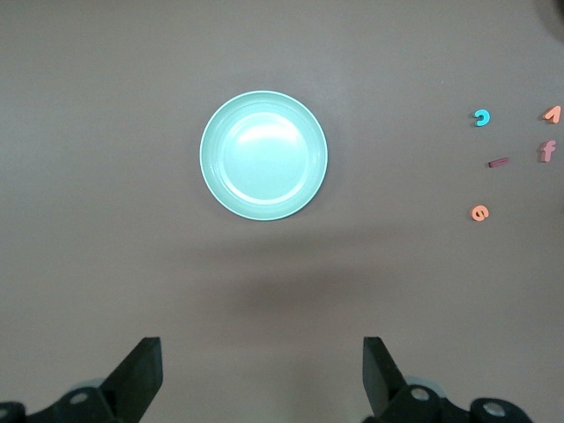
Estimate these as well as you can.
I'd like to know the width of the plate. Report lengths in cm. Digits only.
19.5
